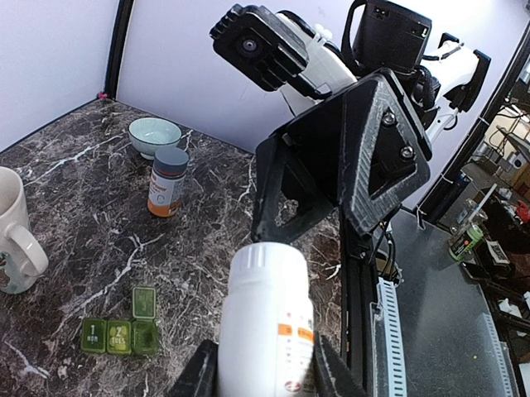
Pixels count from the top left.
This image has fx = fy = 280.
Suppose a depth sensor's output is colored so far things are bright and near things are dark. Which of the white bottle @ column 266, row 339 or the grey cap @ column 171, row 159 shows up brighter? Answer in JSON.

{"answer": "the grey cap"}

The grey cap @ column 171, row 159 would fall on which page of a book spread, right or left, if the image is printed mirrored? Answer in JSON.

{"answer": "right"}

Which of the white bottle @ column 266, row 339 or the grey cap @ column 171, row 159 could a straight wire from the camera reach using the shorter length? Answer in JSON.

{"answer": "the white bottle"}

Which border of the image, right or left, is nearer to the grey cap @ column 171, row 159? Answer in JSON.

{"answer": "left"}

